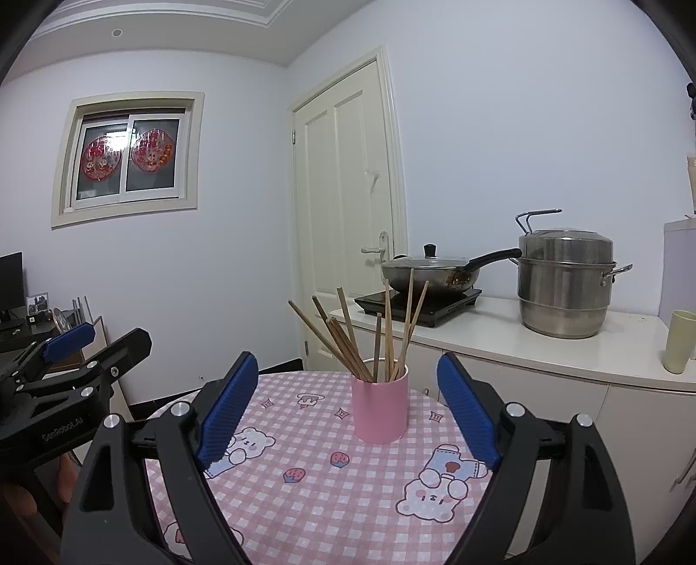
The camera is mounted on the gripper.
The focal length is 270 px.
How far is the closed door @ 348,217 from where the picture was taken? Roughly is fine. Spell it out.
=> one thousand four hundred forty-seven millimetres
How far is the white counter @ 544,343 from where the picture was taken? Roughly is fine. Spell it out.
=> four hundred fifty-four millimetres
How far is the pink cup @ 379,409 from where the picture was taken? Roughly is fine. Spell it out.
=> three hundred thirty millimetres
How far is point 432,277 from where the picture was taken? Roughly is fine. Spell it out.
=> seven hundred one millimetres
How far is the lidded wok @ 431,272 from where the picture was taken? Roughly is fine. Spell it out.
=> six hundred ninety-five millimetres
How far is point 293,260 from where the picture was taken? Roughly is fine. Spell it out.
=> one thousand nine hundred twenty-three millimetres
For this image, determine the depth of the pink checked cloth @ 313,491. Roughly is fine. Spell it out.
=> two hundred fifty-two millimetres
